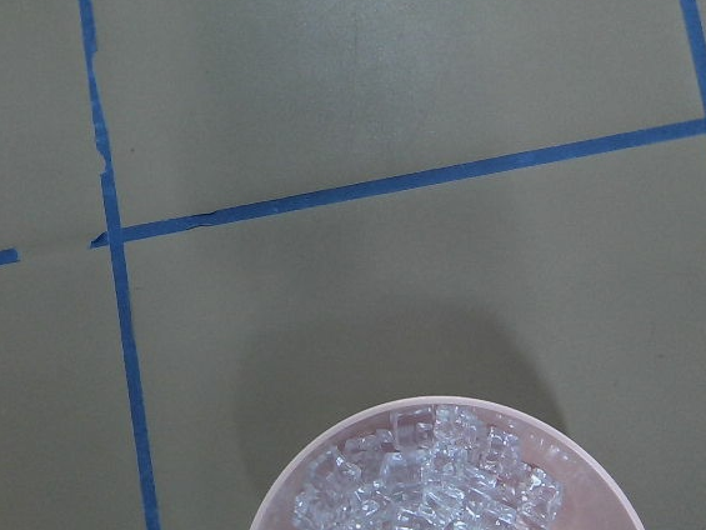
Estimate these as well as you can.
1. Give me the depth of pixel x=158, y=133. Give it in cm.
40.3 cm.
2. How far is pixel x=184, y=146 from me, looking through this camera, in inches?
15.8 in.
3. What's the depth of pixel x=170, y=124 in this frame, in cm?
40.3 cm.
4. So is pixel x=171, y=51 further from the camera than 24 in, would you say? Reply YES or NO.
NO.
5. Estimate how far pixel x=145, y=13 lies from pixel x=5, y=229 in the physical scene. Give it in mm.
182 mm.
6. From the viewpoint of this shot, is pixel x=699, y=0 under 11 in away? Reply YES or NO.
NO.
